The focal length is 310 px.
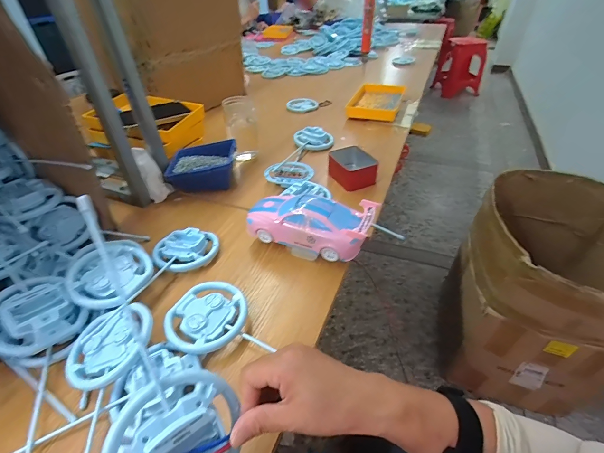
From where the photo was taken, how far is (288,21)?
189.4 centimetres

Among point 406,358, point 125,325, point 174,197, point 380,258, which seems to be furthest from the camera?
point 380,258

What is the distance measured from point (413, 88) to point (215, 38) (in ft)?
2.473

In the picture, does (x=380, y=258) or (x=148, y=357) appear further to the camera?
(x=380, y=258)

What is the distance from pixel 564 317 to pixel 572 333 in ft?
0.207

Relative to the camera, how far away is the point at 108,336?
39.0 cm

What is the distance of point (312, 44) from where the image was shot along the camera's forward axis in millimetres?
1550

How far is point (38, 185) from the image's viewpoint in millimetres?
514

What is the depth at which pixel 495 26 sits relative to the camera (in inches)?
81.12

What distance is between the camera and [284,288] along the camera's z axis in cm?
47.5

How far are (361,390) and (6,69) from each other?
1.881 feet

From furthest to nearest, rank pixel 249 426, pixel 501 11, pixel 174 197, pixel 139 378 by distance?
pixel 501 11 → pixel 174 197 → pixel 139 378 → pixel 249 426

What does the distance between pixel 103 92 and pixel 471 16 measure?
8.461 ft

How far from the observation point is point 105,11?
47.0 centimetres

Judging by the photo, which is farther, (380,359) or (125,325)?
(380,359)

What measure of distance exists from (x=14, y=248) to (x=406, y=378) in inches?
45.44

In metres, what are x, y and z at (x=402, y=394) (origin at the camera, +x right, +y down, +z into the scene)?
(0.085, 0.142, 0.266)

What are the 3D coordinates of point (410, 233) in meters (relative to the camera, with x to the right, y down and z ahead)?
(0.546, 0.037, 1.588)

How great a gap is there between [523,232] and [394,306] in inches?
20.77

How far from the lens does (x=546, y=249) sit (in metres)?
1.056

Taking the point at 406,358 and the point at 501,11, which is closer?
the point at 406,358

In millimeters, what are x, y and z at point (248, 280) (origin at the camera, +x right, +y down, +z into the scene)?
(-84, 84, 490)

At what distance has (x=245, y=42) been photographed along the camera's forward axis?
158.3 centimetres
